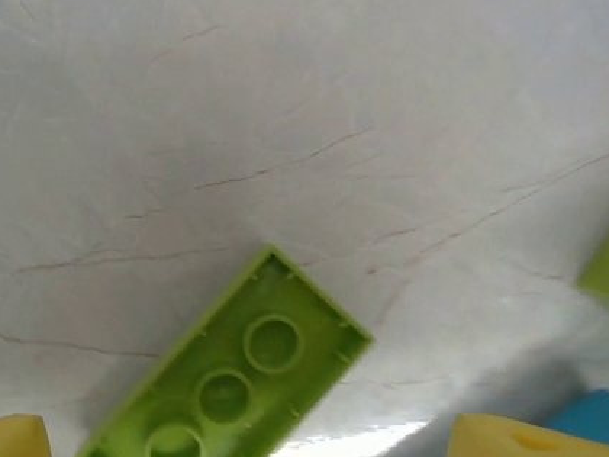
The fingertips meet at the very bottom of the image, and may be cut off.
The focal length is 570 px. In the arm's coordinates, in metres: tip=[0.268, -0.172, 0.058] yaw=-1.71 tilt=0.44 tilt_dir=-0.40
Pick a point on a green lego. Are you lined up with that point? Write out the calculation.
Green lego: at (276, 343)
Spot straight below the gripper: (228, 382)
Offset right in the image ~ 0.011 m
Offset up in the image ~ 0.010 m
Image right, in the arm's axes = (cos(yaw), sin(yaw)) = (cos(-1.71), sin(-1.71)) = (-0.139, -0.990)
Image up, in the arm's axes = (-sin(yaw), cos(yaw)) = (0.990, -0.139)
Move = offset right * image right + offset up * image up = 0.011 * (-0.139, -0.990) + 0.010 * (0.990, -0.139) = (0.008, -0.012) m
New position = tip + move = (0.268, -0.172) + (0.008, -0.012) = (0.276, -0.184) m
Distance to move = sqrt(0.008**2 + (-0.012)**2) = 0.014 m
Lined up (within 0.02 m)? 0.014 < 0.02, so yes
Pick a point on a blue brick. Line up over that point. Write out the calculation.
Blue brick: at (602, 417)
Spot straight below the gripper: (228, 382)
Offset right in the image ~ 0.087 m
Offset up in the image ~ -0.010 m
Image right, in the arm's axes = (cos(yaw), sin(yaw)) = (cos(-1.71), sin(-1.71)) = (-0.139, -0.990)
Image up, in the arm's axes = (-sin(yaw), cos(yaw)) = (0.990, -0.139)
Move = offset right * image right + offset up * image up = 0.087 * (-0.139, -0.990) + (-0.010) * (0.990, -0.139) = (-0.022, -0.085) m
New position = tip + move = (0.268, -0.172) + (-0.022, -0.085) = (0.246, -0.257) m
Distance to move = sqrt((-0.022)**2 + (-0.085)**2) = 0.088 m
Already lined up (within 0.02 m)? 0.088 >= 0.02, so no
